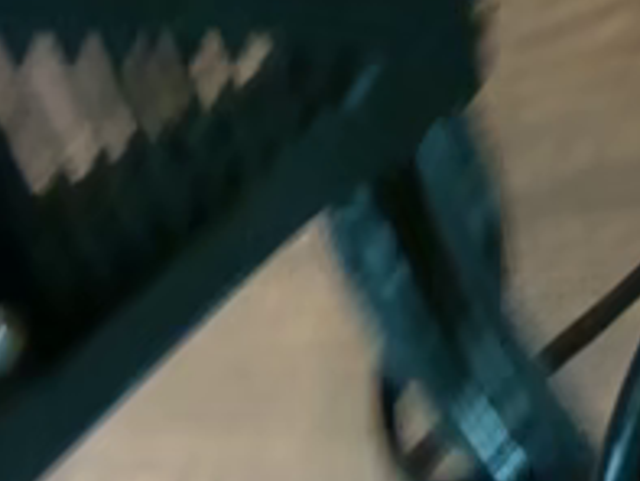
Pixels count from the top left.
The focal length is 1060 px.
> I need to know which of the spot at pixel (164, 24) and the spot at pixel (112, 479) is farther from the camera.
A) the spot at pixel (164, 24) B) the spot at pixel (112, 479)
B)
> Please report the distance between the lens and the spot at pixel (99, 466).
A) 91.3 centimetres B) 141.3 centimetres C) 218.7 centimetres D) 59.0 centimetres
D)
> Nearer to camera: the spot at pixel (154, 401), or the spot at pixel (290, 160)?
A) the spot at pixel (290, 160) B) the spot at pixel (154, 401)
A)
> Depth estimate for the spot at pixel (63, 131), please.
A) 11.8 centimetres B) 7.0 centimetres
A)
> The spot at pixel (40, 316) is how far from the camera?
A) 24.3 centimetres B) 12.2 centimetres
B)
